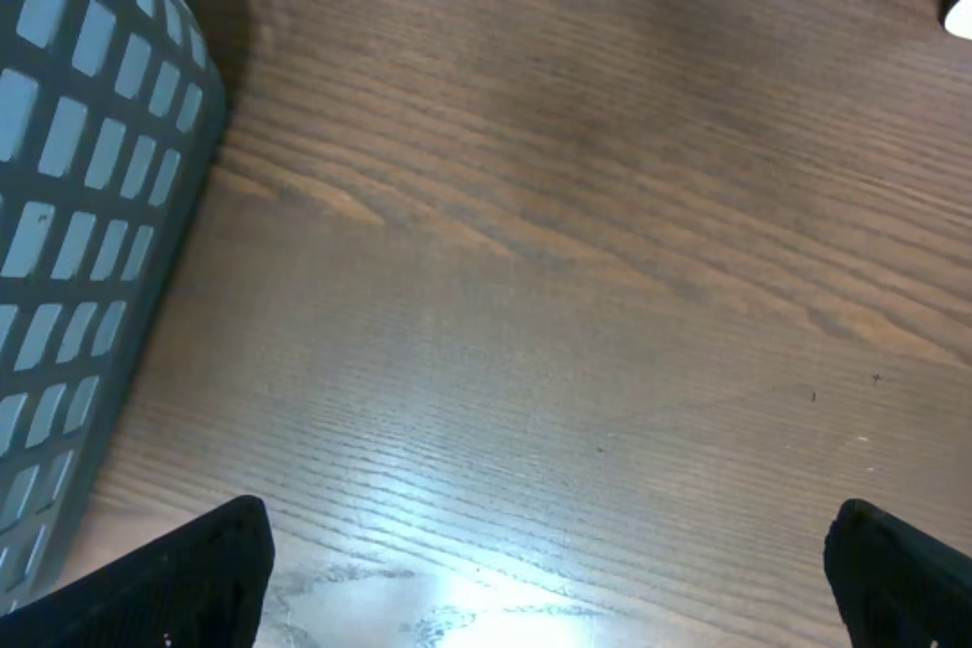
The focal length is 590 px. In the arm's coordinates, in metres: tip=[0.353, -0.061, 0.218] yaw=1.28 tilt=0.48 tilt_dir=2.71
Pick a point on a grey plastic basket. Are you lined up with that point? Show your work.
Grey plastic basket: at (96, 107)
Going straight down, the gripper lands at: (514, 392)
Error right in the image ≈ -0.151 m
Error up in the image ≈ 0.111 m
Image right, in the arm's axes = (cos(yaw), sin(yaw)) = (cos(1.28), sin(1.28)) = (0.287, 0.958)
Image up, in the arm's axes = (-sin(yaw), cos(yaw)) = (-0.958, 0.287)
Move = error right · image right + error up · image up = -0.151 · (0.287, 0.958) + 0.111 · (-0.958, 0.287) = (-0.150, -0.113) m
Target = tip + move = (0.353, -0.061) + (-0.150, -0.113) = (0.203, -0.174) m
Distance to move = √((-0.150)² + (-0.113)²) = 0.188 m
Lined up (within 0.02 m)? 0.188 ≥ 0.02, so no
